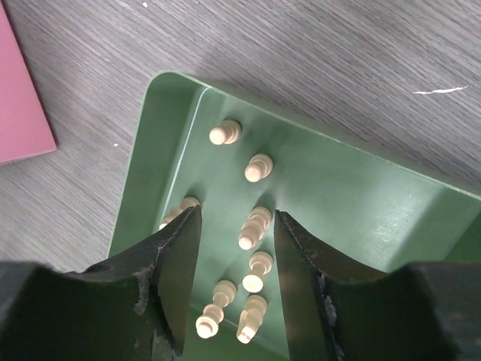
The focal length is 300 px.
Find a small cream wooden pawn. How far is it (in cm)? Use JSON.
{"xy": [207, 323], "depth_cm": 19.1}
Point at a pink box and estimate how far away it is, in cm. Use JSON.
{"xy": [25, 133], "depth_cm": 21.6}
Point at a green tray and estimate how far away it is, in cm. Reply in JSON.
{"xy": [373, 203], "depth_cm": 18.6}
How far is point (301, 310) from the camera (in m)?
0.08
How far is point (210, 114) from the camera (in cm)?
19.8
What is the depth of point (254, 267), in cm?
20.3
